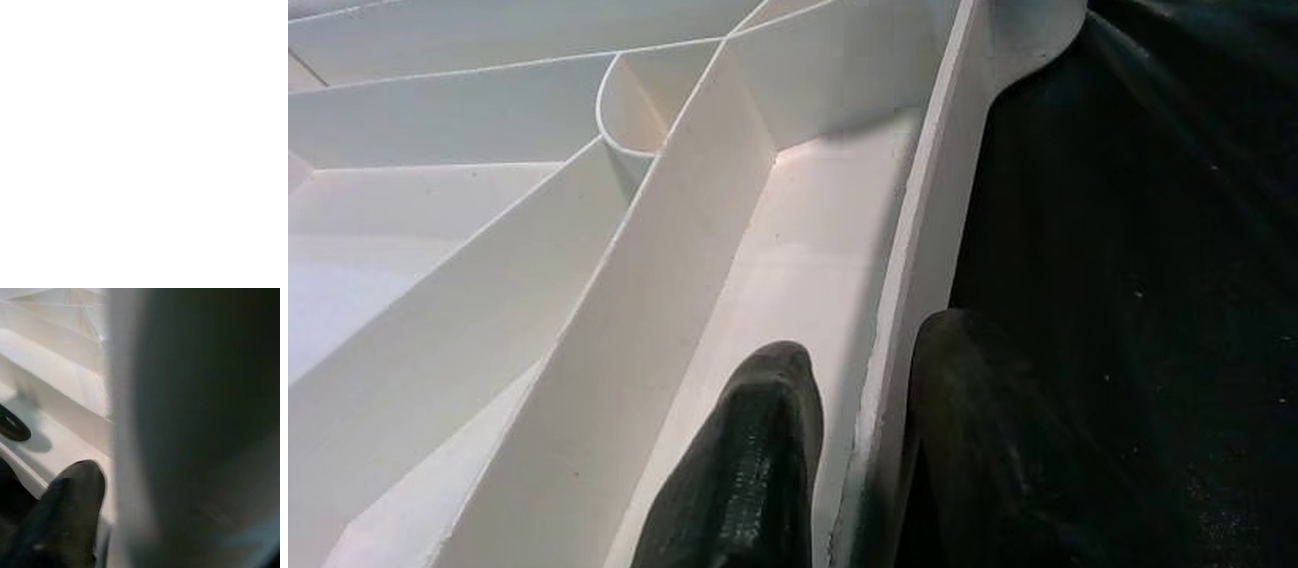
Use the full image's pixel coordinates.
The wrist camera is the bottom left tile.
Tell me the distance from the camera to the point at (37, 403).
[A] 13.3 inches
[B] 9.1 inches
B
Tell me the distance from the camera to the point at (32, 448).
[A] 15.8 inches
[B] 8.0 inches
B
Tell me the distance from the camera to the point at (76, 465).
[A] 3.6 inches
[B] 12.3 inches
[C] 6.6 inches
A
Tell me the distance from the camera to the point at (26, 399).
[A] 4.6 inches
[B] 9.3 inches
B
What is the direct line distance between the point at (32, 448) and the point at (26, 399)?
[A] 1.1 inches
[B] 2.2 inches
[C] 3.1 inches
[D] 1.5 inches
B
